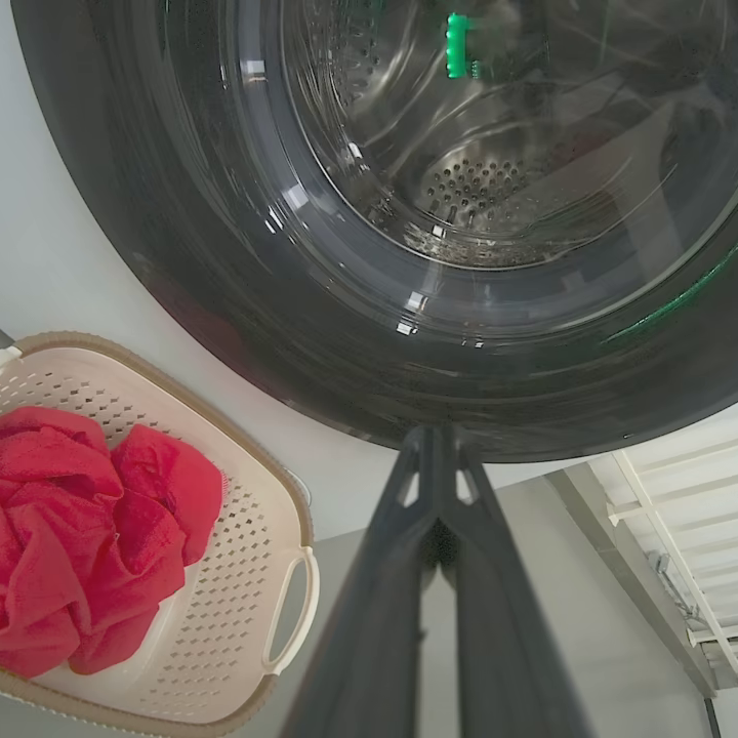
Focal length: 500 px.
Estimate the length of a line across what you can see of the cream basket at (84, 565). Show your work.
True size ~ 21.9 cm
Opposite edges: (18, 699), (176, 385)
Apparent size = sqrt((176 - 18)**2 + (699 - 385)**2) = 352 px
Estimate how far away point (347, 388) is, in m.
0.35
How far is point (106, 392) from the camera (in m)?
0.39
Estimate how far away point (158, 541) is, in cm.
36.6
